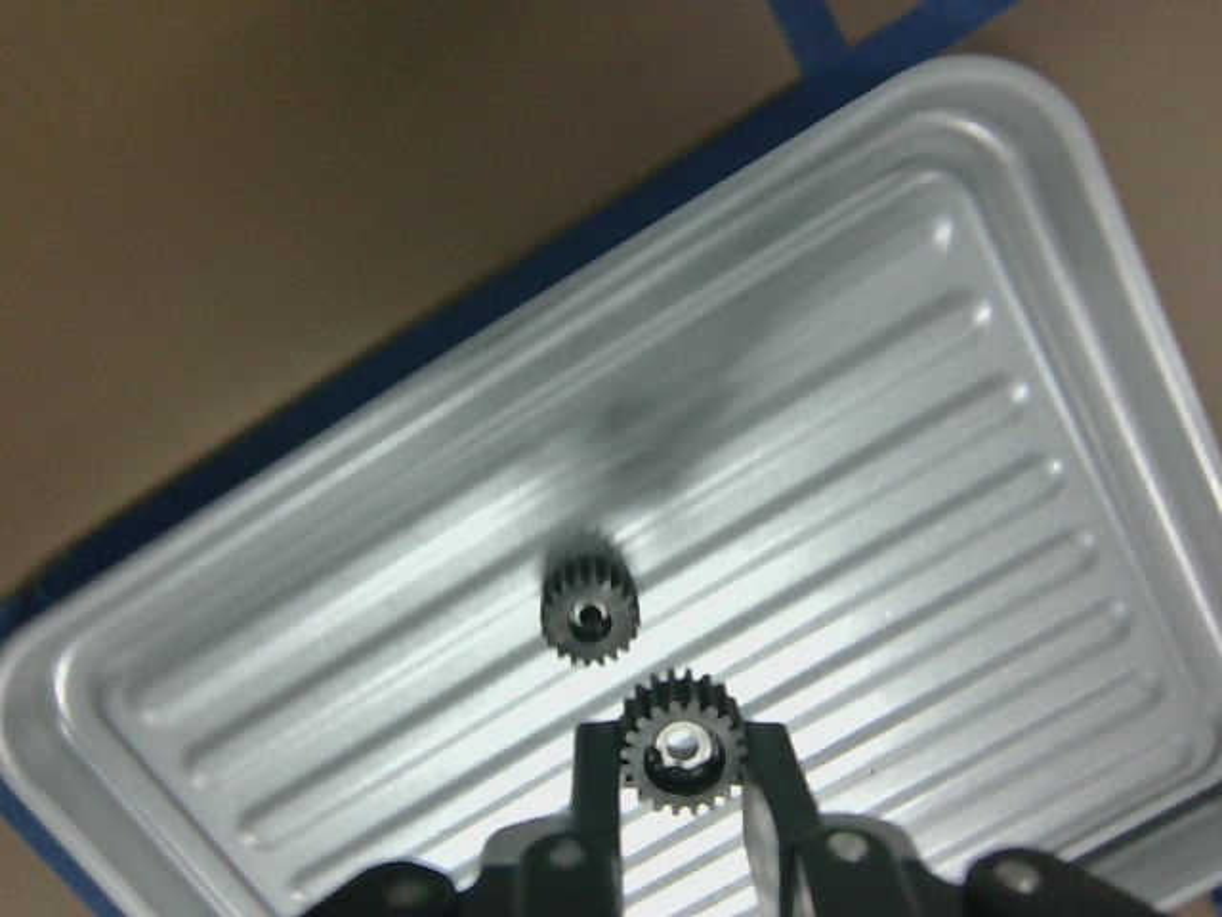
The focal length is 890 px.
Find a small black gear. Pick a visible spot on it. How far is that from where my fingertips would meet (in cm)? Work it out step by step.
Where the fingertips would meet: pixel (680, 778), depth ≈ 16.0 cm
Small black gear: pixel (684, 749), depth ≈ 14.5 cm
Ahead = object depth - fingertip depth = 14.5 - 16.0 = -1.5 cm
Right of the fingertips ≈ 0.0 cm
Down from the fingertips ≈ -1.0 cm
Total distance = sqrt(ahead^2 + right^2 + down^2) = sqrt((-1.5)^2 + 0.0^2 + (-1.0)^2) = 1.8 cm
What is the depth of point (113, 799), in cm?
21.0
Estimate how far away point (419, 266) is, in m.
0.183
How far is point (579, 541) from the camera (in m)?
0.197
